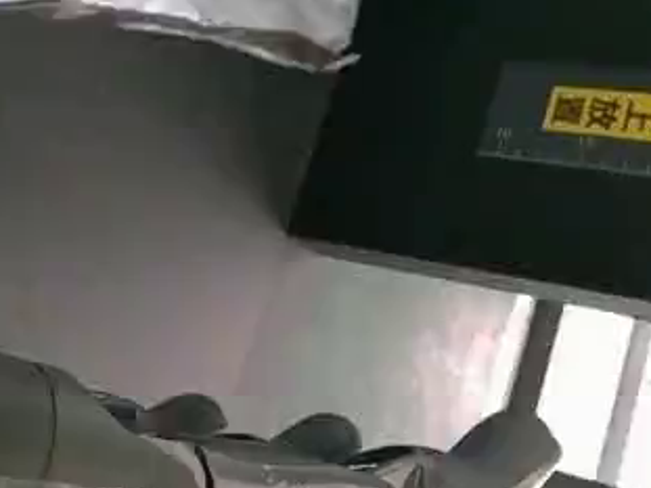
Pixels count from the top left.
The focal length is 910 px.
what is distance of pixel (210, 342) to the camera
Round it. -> Estimated at 0.41 meters.
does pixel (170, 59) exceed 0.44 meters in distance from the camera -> No
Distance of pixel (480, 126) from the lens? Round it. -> Looks like 0.40 meters.
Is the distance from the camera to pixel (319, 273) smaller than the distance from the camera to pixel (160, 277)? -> No
